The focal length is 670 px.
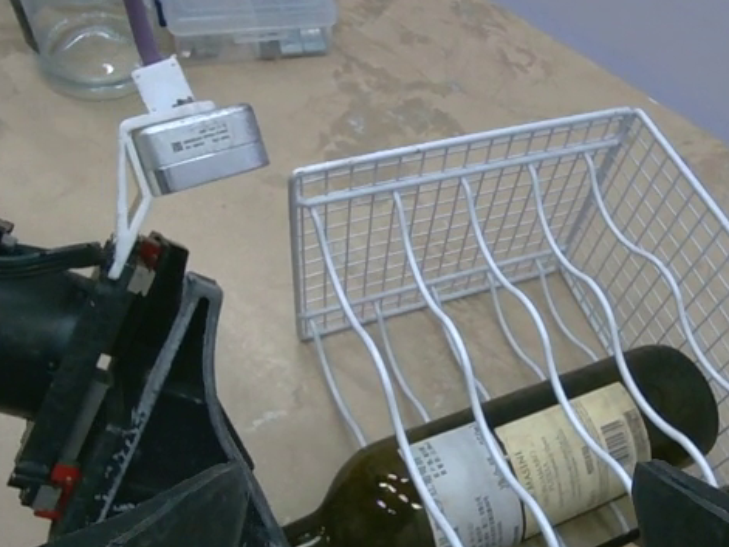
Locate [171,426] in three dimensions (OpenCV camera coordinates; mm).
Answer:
(-64, 51, 231)

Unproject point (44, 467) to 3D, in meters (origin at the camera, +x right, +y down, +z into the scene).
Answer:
(-0.106, 0.065, 0.235)

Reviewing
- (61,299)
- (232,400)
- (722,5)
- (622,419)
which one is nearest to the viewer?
(61,299)

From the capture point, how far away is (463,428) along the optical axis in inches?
12.67

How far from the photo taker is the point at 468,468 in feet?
1.004

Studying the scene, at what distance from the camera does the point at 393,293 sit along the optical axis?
440mm

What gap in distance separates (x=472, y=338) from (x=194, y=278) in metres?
0.264

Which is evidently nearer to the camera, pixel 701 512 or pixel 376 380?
pixel 701 512

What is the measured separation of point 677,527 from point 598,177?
1.075 feet

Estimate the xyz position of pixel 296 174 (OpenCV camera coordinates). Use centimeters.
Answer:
(-3.0, -4.5, 31.8)

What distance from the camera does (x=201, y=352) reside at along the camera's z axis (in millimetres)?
225

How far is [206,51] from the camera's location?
1.906ft

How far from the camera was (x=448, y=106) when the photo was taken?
0.584 metres

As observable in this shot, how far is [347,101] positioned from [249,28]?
94 millimetres

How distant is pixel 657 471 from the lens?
12.3 cm

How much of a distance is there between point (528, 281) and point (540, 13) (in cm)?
32.8

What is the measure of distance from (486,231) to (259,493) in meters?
0.307

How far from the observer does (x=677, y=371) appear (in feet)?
1.158

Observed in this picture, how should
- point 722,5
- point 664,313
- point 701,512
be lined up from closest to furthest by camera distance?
point 701,512 < point 664,313 < point 722,5

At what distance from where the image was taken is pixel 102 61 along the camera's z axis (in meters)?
0.550

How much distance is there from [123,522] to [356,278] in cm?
36.9

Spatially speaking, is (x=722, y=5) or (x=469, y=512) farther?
(x=722, y=5)

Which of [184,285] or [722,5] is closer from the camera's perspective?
[184,285]
